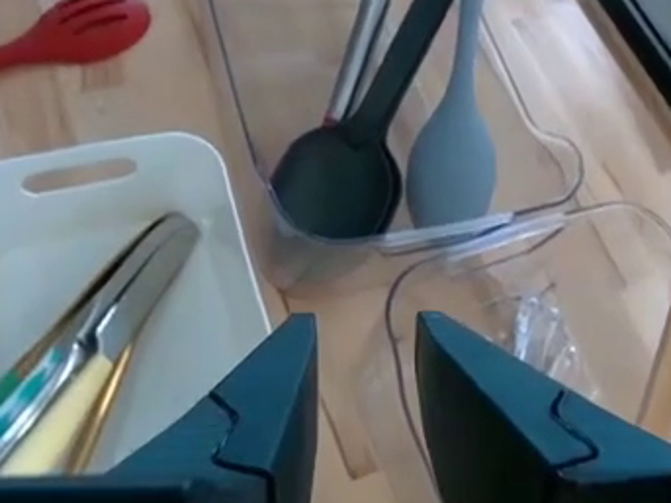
How far left or right of the fingertips is the white tray located at <8, 212>? A rough figure will do. -> Left 168 millimetres.
After going 110 millimetres forward, am I still short of the white tray located at <8, 212>? -> Yes.
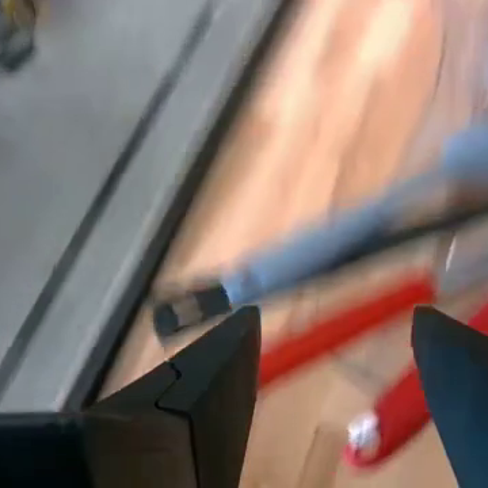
How far left or right of the fingertips is the grey spoon located at <362, 232>? A rough figure will do. -> Right 26 millimetres.
After going 60 millimetres forward, am I still short of the grey spoon located at <362, 232>? -> Yes.
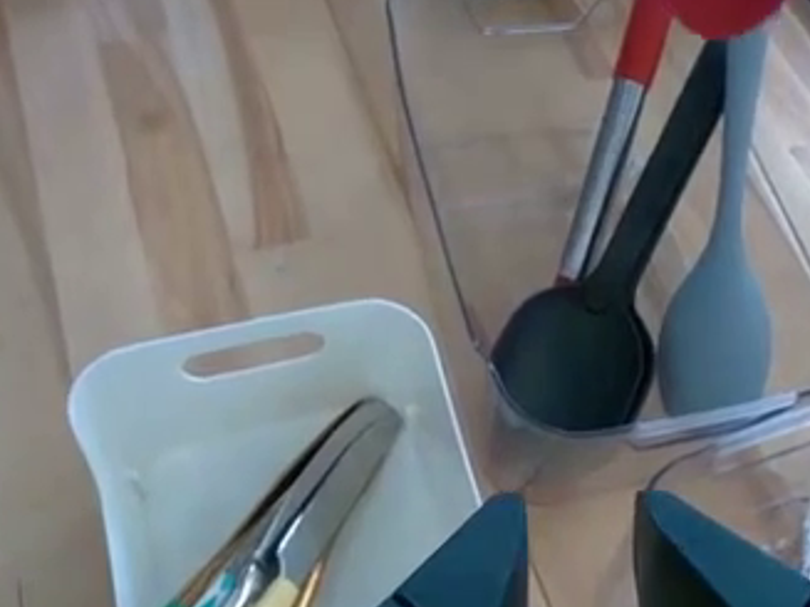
How far left or right of the fingertips is the red-handled utensil located at <627, 92>? A rough figure will do. -> Right 43 millimetres.
After going 500 millimetres forward, am I still short of the grey spoon located at <724, 328>? -> No.
